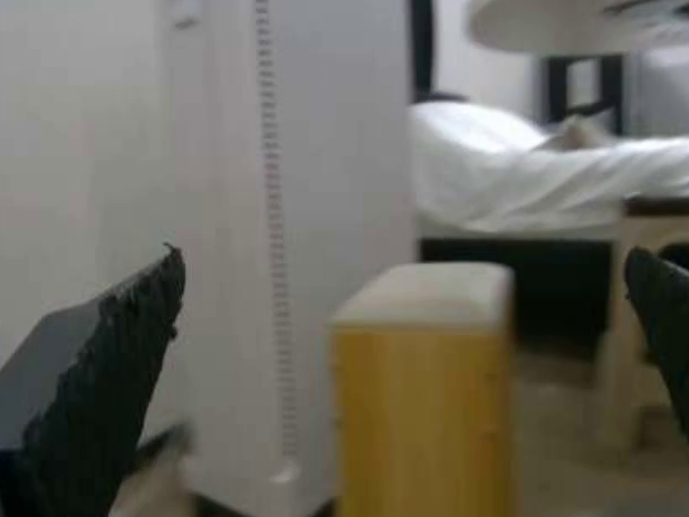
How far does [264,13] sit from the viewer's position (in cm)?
95.0

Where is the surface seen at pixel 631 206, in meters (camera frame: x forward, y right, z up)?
(1.359, 0.736, 0.101)

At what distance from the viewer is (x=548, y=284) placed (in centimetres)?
192.0

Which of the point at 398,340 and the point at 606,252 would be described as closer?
the point at 398,340

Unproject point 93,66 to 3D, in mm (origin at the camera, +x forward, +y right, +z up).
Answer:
(1343, -610, 350)

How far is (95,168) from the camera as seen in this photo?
1354 millimetres

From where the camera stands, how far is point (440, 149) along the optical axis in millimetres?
2042

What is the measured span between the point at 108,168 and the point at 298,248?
627mm

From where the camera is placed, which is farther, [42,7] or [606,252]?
[606,252]

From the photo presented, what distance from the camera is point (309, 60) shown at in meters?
1.04

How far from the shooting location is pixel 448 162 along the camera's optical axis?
2028mm

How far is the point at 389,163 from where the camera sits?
1284 millimetres

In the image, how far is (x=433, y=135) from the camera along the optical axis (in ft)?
6.80

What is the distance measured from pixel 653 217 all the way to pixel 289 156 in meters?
0.92

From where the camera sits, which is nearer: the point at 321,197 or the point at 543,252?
the point at 321,197

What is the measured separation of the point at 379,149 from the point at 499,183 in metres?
0.82

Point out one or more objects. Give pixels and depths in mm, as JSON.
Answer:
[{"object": "wooden stool", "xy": [424, 439], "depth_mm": 763}]

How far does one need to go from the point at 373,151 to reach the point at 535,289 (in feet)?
3.27
